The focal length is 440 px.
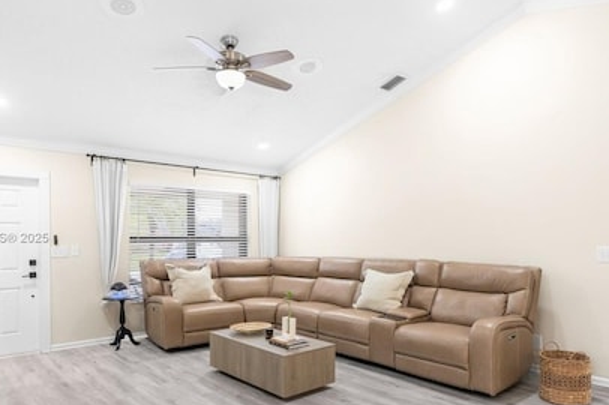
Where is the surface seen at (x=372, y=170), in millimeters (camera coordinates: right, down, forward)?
(868, -385, 5429)

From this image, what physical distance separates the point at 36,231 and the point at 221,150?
2317mm

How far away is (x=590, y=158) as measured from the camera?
11.5 feet

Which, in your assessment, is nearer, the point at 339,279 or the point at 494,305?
the point at 494,305

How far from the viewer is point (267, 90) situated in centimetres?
471

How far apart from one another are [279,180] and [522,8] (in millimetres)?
4095

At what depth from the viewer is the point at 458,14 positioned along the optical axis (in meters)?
3.90

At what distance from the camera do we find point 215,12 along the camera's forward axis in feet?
11.4

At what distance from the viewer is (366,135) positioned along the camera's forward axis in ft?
18.1

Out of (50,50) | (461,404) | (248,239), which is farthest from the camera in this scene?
(248,239)

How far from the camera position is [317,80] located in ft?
15.0

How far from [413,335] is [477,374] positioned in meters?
0.64

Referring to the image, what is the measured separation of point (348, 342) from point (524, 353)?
161 cm

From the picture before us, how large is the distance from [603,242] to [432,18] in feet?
7.83

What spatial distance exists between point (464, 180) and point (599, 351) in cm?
197

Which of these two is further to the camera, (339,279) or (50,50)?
(339,279)

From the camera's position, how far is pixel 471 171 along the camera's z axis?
14.3 feet

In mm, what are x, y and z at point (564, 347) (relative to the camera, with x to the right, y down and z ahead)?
(2254, 1253, 3514)

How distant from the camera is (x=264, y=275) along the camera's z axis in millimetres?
6109

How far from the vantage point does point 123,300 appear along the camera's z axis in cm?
498

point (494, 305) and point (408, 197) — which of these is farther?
point (408, 197)

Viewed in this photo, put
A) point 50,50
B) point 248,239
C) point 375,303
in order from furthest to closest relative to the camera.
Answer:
point 248,239 → point 375,303 → point 50,50

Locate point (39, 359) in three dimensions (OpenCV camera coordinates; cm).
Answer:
(-272, 164, 460)
